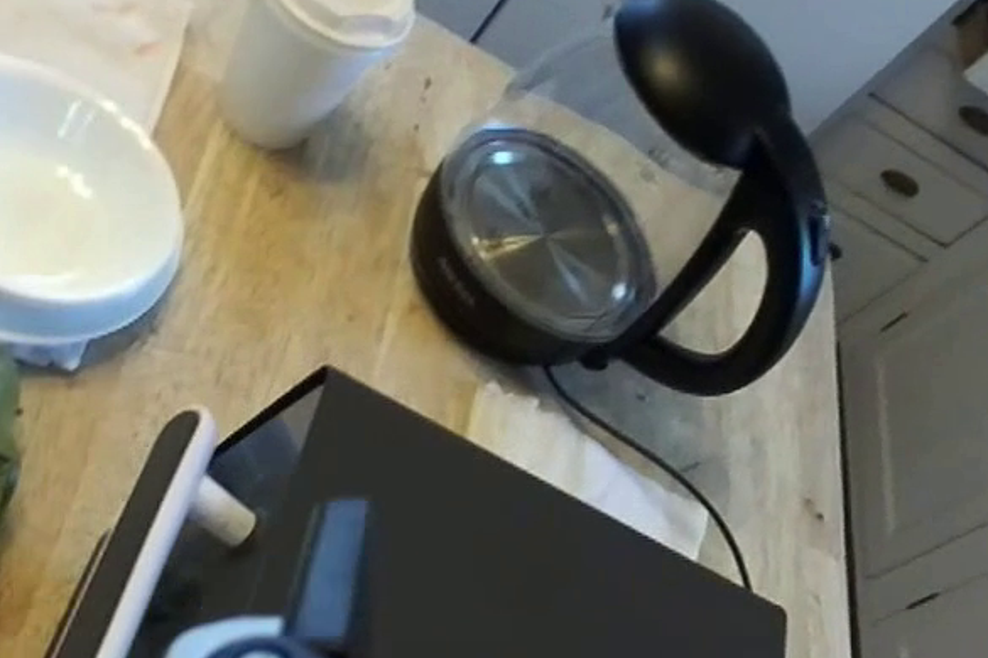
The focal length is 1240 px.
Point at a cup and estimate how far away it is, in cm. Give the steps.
Location: (326, 22)
Opposite edges: (245, 15), (381, 55)
Span in the image = √((381 − 245)² + (55 − 15)²) = 142 px
Physical span ≈ 7.7 cm
Depth = focal length × physical span / span in the image = 1240 × 7.7 / 142 = 67.2 cm
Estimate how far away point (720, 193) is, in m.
0.67
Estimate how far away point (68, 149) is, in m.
0.62
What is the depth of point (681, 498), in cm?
77.2
